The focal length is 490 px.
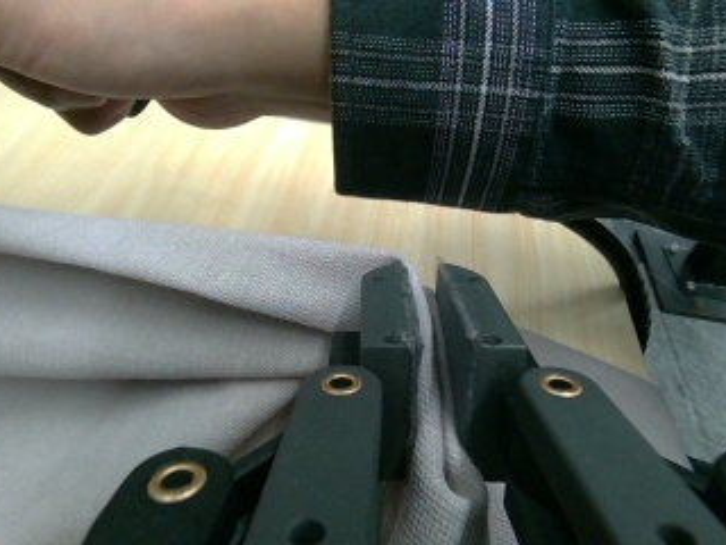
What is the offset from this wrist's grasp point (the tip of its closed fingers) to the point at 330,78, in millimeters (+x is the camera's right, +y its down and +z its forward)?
(-21, -56, 10)

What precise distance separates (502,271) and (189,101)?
0.17m

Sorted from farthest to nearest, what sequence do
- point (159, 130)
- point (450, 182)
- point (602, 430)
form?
point (159, 130), point (450, 182), point (602, 430)

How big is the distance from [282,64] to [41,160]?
23.2 cm

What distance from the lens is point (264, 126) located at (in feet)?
1.09

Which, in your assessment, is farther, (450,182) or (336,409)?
(450,182)

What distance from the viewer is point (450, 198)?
14.3cm

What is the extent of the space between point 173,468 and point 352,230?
0.700ft

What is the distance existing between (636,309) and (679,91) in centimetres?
15.7

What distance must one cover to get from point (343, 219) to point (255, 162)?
7.4 centimetres

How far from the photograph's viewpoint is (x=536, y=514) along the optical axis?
0.07 m

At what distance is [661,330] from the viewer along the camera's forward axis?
44.43 inches

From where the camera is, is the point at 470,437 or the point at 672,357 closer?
the point at 470,437

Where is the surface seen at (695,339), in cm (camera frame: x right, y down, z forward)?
(77.6, 15.6, 112.0)

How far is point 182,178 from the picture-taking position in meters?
0.28

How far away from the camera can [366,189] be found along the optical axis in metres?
0.14

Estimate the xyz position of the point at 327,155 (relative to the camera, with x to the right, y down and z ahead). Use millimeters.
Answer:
(-22, -74, 313)

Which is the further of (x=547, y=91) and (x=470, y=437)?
(x=547, y=91)

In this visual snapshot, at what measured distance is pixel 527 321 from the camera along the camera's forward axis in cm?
23.2

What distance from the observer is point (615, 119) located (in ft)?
0.39

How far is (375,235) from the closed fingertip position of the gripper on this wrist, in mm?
154

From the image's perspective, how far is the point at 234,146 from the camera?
312mm

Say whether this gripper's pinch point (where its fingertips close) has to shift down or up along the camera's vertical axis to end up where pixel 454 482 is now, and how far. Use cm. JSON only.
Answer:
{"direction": "down", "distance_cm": 2.5}

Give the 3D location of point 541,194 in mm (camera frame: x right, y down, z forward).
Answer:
(50, -22, 136)

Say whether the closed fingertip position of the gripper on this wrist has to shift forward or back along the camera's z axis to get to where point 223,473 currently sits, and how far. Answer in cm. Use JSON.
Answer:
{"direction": "back", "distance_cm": 5.6}

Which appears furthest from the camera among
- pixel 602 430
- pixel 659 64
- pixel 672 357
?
pixel 672 357

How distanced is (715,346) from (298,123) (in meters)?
1.19
